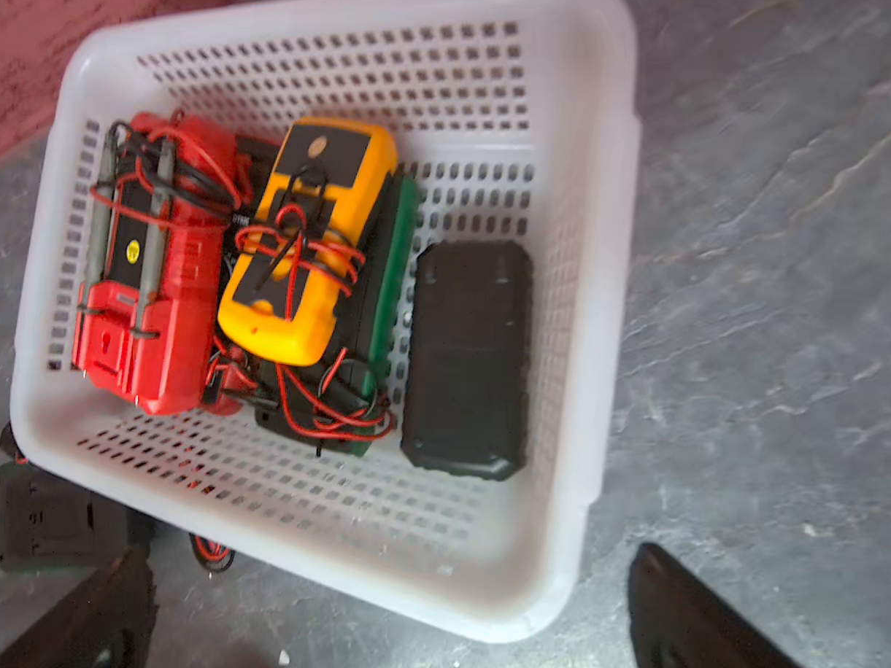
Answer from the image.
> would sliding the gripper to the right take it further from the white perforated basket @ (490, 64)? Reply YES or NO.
NO
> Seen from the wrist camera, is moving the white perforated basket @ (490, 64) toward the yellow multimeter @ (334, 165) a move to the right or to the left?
left
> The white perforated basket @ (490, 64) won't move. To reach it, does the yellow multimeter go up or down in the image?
up
